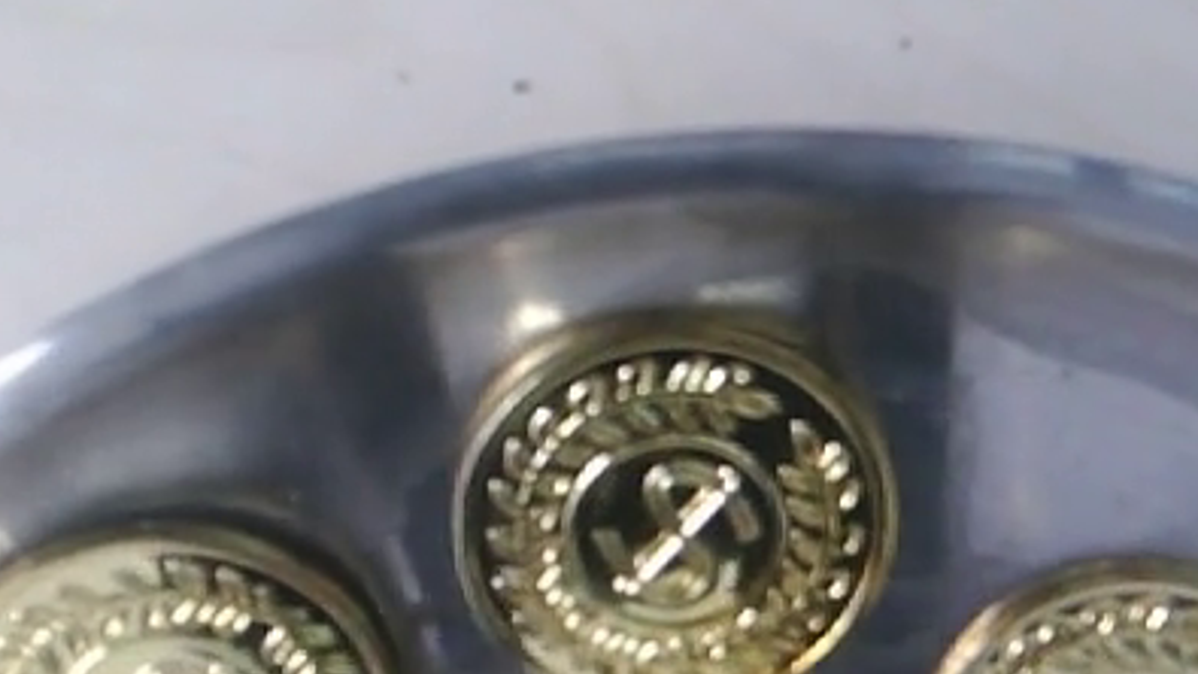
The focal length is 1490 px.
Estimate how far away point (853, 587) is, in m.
0.121
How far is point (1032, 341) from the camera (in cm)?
11.6
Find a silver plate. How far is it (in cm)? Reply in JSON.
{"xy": [1114, 356], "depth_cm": 11.7}
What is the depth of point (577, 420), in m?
0.114
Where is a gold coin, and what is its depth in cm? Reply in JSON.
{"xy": [674, 505], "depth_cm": 11.7}
